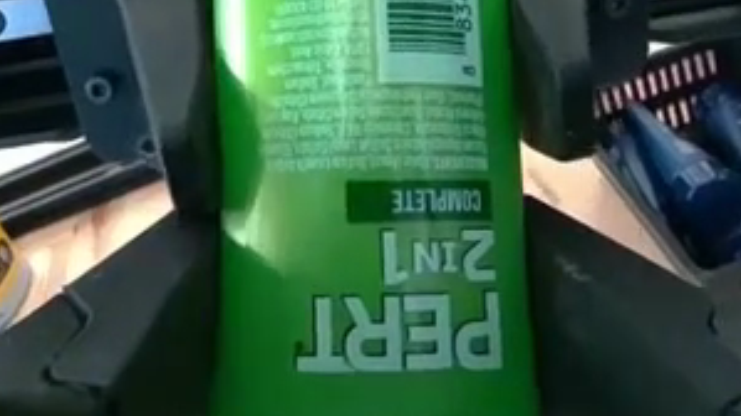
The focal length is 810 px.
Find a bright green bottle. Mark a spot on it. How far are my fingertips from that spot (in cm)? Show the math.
Where the fingertips would meet: pixel (365, 247), depth ≈ 11.0 cm
Bright green bottle: pixel (360, 102), depth ≈ 8.5 cm
Forward = object depth − fingertip depth = 8.5 − 11.0 = -2.5 cm
Right of the fingertips ≈ -0.3 cm
Down from the fingertips ≈ -2.0 cm
Straight-line distance = √(forward² + right² + down²) = √((-2.5)² + (-0.3)² + (-2.0)²) = 3.2 cm
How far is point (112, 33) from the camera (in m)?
0.147
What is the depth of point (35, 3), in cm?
16.0
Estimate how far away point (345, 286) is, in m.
0.083
